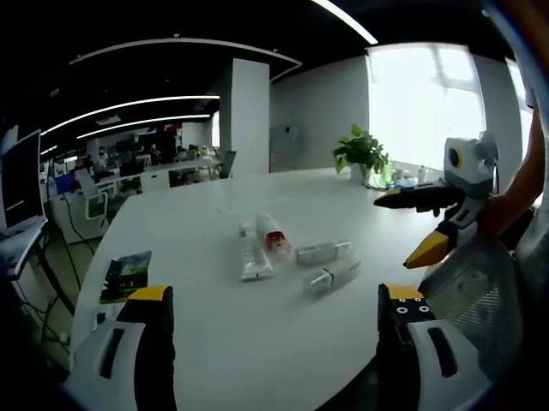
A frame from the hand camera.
The white square pillar near column 250, row 116 lies at a distance from the large white round table near column 257, row 317 of about 10.1 feet.
In camera coordinates, the surface at column 151, row 145 has a depth of 11.8 feet.
The camera's distance to the potted plant near column 360, row 156 comes out to 3.3 feet.
